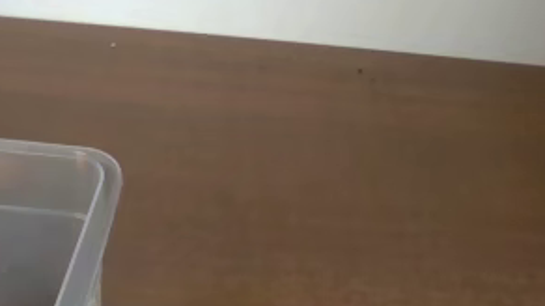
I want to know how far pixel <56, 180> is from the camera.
26.0 cm
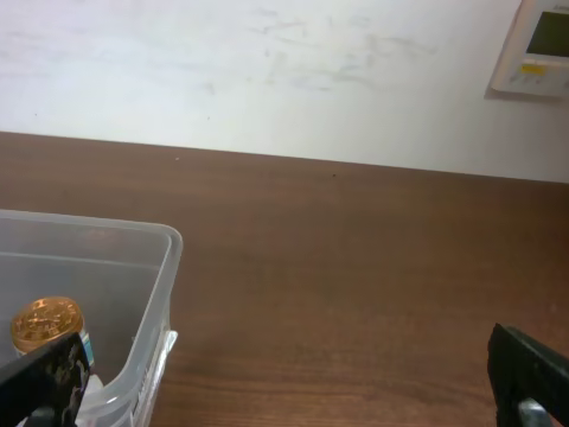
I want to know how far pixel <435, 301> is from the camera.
37.8 cm
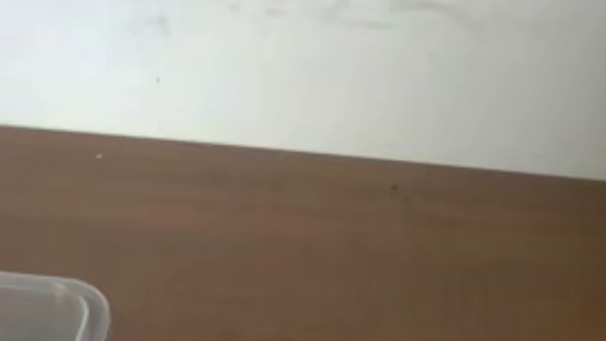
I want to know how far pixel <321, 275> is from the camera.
46.3 cm
